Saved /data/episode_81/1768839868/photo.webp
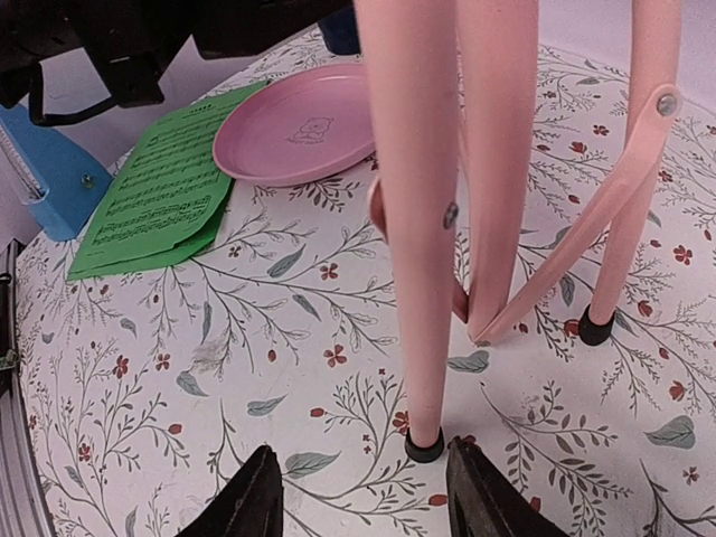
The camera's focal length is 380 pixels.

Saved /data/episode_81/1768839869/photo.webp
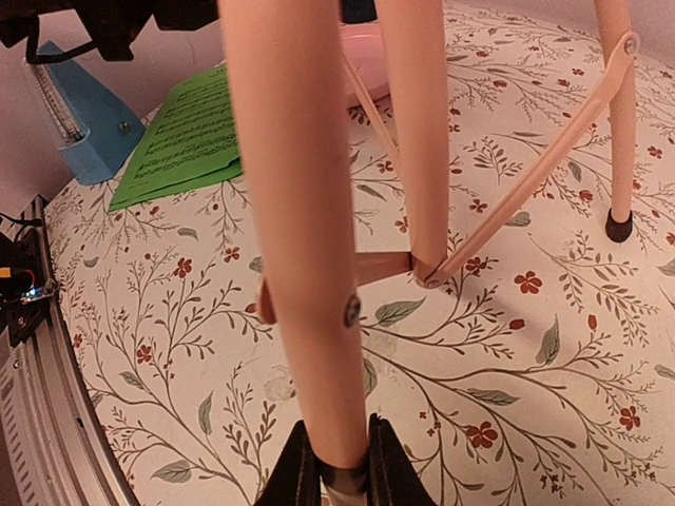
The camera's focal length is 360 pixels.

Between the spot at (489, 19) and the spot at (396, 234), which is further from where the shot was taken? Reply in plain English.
That's the spot at (489, 19).
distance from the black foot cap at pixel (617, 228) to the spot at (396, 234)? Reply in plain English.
I get 157 millimetres.
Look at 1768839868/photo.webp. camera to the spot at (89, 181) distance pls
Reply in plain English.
It's roughly 391 millimetres from the lens.
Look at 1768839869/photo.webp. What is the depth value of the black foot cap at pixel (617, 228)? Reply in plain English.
Looks like 190 millimetres.
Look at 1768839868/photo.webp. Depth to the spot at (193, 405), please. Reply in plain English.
Depth: 223 millimetres.
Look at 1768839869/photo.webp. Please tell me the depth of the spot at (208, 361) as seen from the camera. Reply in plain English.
Looks like 222 millimetres.
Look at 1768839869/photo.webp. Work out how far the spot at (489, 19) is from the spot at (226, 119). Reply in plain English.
Best guess: 402 millimetres.
